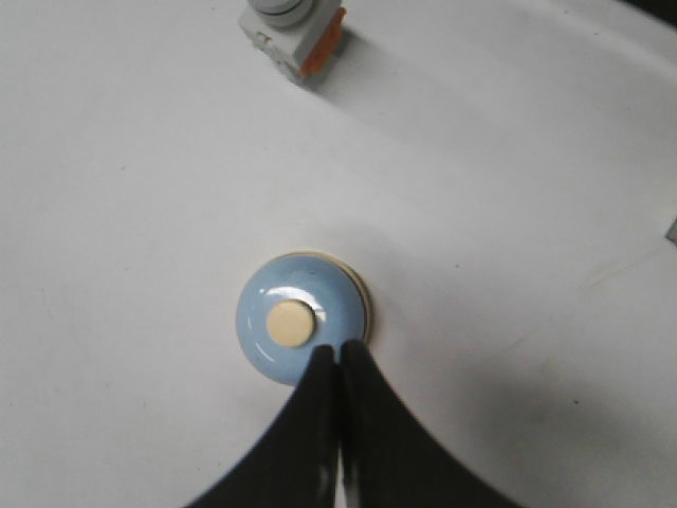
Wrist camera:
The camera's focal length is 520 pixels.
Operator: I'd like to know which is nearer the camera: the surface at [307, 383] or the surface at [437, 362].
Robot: The surface at [307, 383], I think.
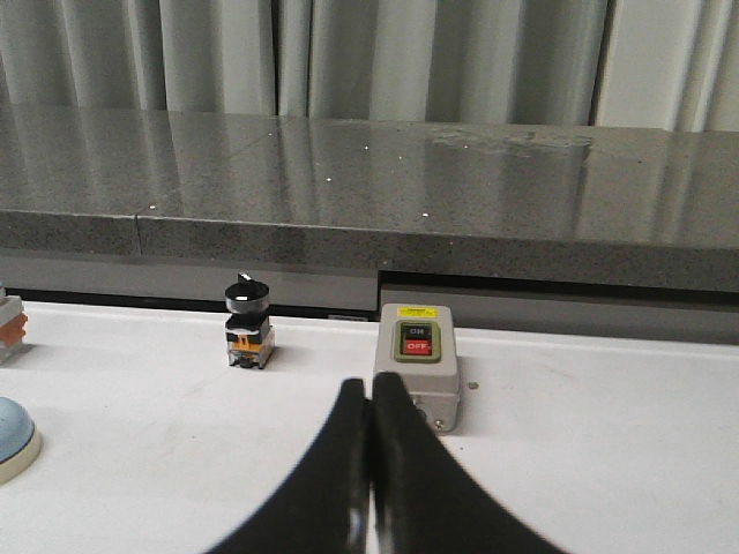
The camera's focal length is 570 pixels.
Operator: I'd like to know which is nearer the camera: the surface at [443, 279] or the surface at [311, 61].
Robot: The surface at [443, 279], I think.
